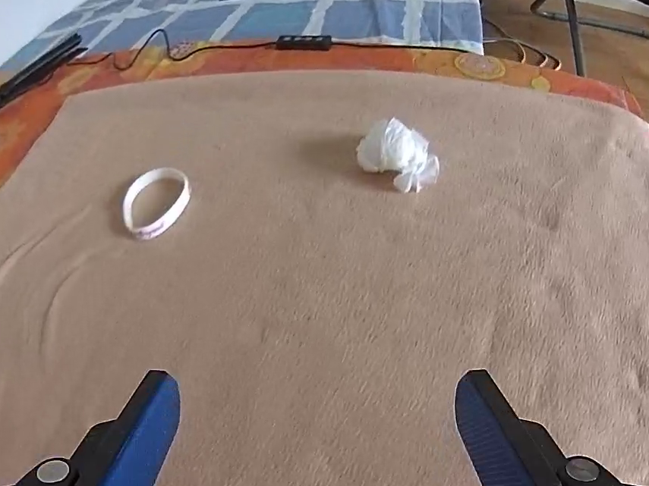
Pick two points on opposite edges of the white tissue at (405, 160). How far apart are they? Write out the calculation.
Real span ≈ 6.2 cm
Edge pixels: (366, 135), (436, 179)
Apparent span = √((436 − 366)² + (179 − 135)²) = 83 px
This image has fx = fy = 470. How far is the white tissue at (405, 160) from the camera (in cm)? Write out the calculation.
Depth = focal length × real span ÷ apparent span = 470 × 6.2 ÷ 83 = 35.1 cm
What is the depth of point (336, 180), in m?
0.356
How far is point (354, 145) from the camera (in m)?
0.379
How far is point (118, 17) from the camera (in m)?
0.784
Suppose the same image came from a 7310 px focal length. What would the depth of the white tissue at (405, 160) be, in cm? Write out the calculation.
Depth = focal length × real span ÷ apparent span = 7310 × 6.2 ÷ 83 = 546.0 cm
